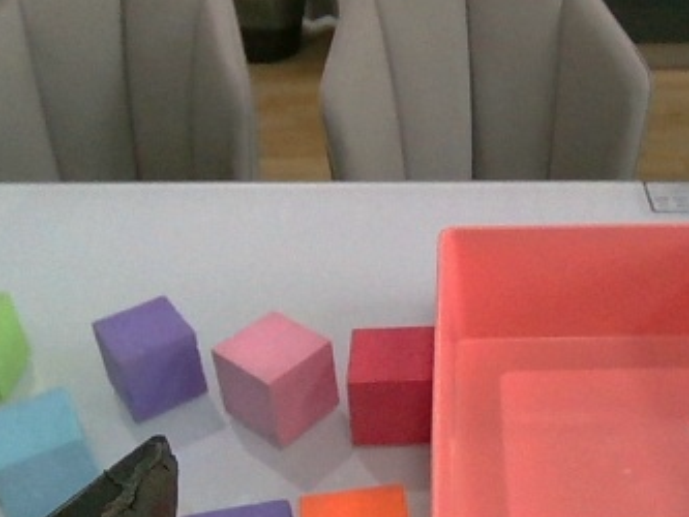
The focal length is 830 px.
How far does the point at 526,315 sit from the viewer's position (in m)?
0.65

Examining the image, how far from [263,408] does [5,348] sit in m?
0.22

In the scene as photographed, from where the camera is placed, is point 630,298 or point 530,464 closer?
point 530,464

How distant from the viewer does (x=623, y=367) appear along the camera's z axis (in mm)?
617

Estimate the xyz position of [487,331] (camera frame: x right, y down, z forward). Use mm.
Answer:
(116, 60, 658)

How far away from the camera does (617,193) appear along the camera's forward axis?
2.880 feet

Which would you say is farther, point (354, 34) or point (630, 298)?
point (354, 34)

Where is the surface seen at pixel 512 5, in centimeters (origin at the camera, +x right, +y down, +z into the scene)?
(24.3, -36.6, 118.2)

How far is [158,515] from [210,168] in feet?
3.85

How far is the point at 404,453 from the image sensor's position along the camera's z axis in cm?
56.9

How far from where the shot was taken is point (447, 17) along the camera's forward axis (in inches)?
47.16

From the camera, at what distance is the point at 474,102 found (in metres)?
1.23

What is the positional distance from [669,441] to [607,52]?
0.73 m

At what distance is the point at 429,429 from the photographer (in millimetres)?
562

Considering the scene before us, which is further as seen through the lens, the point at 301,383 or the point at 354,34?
the point at 354,34

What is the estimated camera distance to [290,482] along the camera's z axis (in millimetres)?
558

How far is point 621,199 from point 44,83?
34.38 inches

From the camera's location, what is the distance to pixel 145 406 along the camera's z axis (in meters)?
0.62

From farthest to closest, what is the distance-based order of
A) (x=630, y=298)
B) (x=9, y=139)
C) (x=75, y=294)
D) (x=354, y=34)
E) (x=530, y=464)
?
1. (x=9, y=139)
2. (x=354, y=34)
3. (x=75, y=294)
4. (x=630, y=298)
5. (x=530, y=464)

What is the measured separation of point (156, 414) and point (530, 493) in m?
0.28

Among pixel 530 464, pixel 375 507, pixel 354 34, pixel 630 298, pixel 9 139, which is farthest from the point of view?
pixel 9 139

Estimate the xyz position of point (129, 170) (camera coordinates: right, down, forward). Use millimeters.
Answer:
(-331, -136, 1343)

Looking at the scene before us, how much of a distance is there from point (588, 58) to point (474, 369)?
0.68 meters
